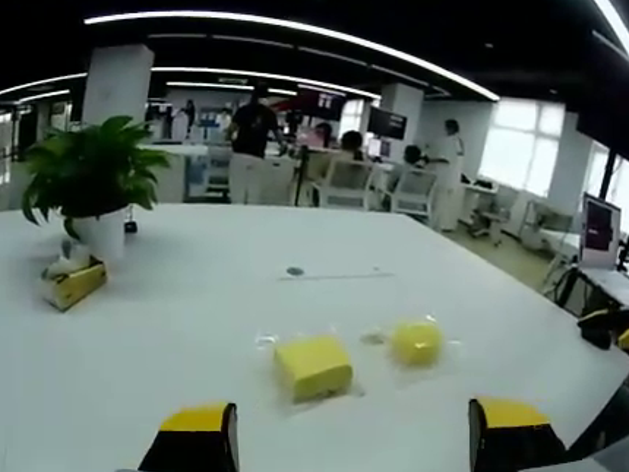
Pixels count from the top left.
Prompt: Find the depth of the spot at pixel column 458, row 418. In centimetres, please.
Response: The depth is 33 cm.

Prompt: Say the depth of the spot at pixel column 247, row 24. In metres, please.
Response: The spot at pixel column 247, row 24 sits about 4.15 m away.

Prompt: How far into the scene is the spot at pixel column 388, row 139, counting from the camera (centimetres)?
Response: Estimated at 396 cm.

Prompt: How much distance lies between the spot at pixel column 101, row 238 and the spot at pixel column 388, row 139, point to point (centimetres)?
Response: Roughly 393 cm.

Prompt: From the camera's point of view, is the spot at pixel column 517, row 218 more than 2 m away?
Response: yes

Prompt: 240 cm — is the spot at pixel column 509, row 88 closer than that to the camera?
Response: no

